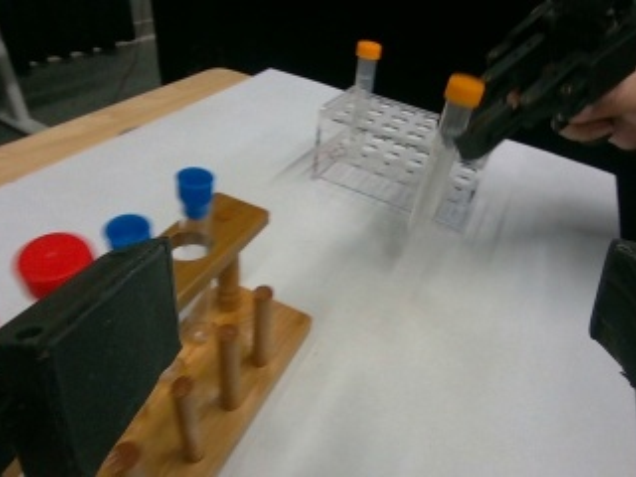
Prompt: Calculate the distance from the point at (179, 96) to the point at (388, 344). I need it in millimeters.
Response: 472

Prompt: Of the point at (344, 72) and the point at (324, 235), which has the smaller depth?
Response: point at (324, 235)

Prompt: How far is the point at (388, 344) from me, looking through this camera in millimeters?
Response: 282

